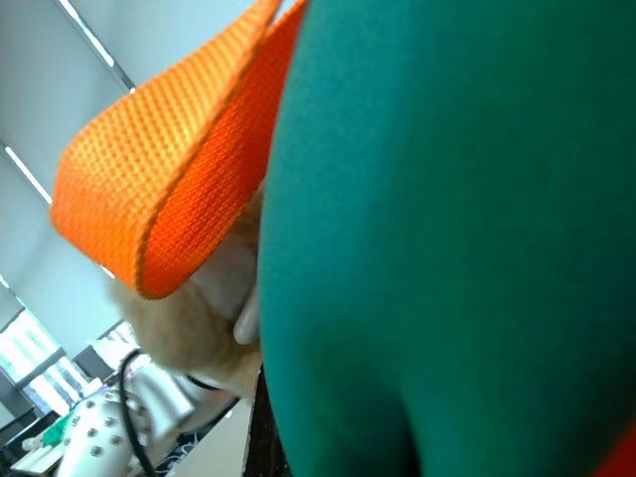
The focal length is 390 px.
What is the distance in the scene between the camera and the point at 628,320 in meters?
0.05

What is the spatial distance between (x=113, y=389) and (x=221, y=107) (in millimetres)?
267

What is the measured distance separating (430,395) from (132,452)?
0.26 m

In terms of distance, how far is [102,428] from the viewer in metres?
0.25

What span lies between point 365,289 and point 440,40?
0.04 metres

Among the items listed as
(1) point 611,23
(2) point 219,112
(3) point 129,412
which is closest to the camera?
(1) point 611,23

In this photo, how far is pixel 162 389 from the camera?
0.26 m

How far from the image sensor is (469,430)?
0.205ft

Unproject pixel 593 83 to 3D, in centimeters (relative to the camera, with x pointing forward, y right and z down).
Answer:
(4.7, 3.4, -1.9)

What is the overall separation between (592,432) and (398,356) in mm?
31

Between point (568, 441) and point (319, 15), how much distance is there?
0.07 metres

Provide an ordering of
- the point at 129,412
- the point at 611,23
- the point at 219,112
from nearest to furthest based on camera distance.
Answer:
the point at 611,23
the point at 219,112
the point at 129,412

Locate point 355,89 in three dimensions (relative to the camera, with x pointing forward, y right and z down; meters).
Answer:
(0.054, 0.006, -0.020)

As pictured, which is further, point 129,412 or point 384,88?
point 129,412

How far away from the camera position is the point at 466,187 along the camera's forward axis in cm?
5.3

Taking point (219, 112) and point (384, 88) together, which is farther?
point (219, 112)

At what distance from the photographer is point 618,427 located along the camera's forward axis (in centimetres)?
5.9

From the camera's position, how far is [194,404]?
261mm

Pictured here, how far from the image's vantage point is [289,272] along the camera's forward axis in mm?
65

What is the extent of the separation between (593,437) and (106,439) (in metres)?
0.27

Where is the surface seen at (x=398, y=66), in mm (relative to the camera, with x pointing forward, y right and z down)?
(52, 11, -23)

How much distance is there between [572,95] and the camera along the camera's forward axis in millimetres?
48
